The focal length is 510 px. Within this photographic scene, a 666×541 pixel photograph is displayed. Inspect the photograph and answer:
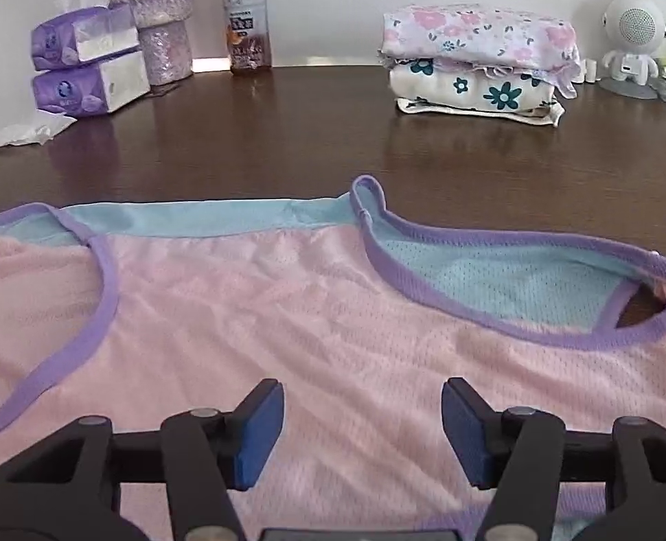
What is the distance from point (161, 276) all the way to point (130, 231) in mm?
64

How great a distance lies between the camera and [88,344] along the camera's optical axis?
0.746ft

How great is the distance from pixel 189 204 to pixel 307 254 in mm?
111

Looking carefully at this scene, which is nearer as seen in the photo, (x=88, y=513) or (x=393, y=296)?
(x=88, y=513)

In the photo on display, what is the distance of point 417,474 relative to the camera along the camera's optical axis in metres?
0.163

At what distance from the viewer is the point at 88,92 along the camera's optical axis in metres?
0.579

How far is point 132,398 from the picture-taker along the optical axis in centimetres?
20.2

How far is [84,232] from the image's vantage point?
321 millimetres

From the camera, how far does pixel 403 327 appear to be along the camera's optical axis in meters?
0.226

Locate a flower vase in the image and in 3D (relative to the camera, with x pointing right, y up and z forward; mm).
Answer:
(150,1), at (-263, 378, 623)

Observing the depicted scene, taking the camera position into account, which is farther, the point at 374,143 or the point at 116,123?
the point at 116,123

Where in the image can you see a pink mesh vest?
(295,336)

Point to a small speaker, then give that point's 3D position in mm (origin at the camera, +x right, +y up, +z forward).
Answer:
[630, 41], at (366, 286, 513)

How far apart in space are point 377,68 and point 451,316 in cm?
52.9

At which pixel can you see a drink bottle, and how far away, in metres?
(247, 7), 0.643 metres

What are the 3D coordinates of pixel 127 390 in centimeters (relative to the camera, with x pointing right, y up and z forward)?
(-9.0, -5.2, 20.6)

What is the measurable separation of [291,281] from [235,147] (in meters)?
0.228

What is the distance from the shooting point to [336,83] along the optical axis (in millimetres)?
606

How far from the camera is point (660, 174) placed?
35.0cm

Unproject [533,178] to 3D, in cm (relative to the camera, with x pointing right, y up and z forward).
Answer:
(14.5, 6.7, 35.0)

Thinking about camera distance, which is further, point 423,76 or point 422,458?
point 423,76
